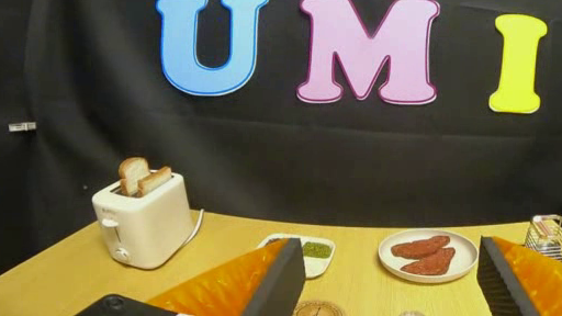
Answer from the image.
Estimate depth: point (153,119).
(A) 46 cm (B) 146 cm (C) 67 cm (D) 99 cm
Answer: D
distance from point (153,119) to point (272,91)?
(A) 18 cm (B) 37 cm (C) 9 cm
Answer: B
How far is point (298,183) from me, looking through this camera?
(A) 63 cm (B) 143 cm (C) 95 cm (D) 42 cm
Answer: C
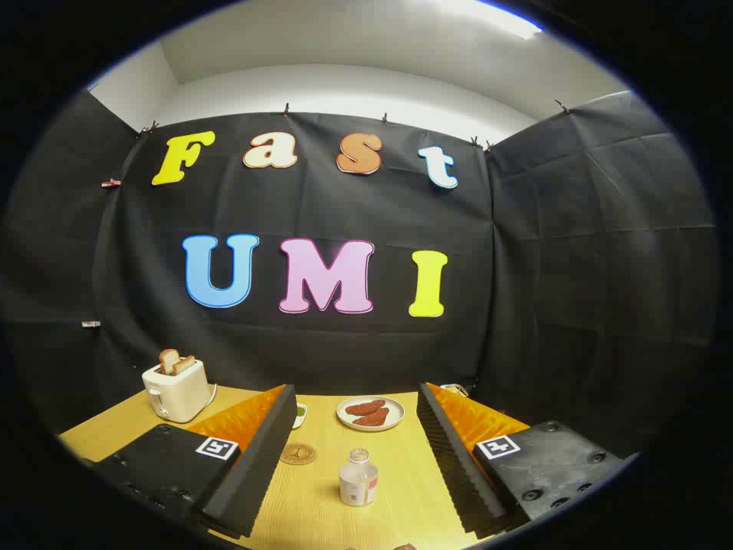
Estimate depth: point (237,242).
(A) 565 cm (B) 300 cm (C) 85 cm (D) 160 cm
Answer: C
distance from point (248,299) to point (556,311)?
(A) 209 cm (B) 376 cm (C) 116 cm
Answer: C
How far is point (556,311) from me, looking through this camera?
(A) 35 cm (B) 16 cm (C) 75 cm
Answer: C
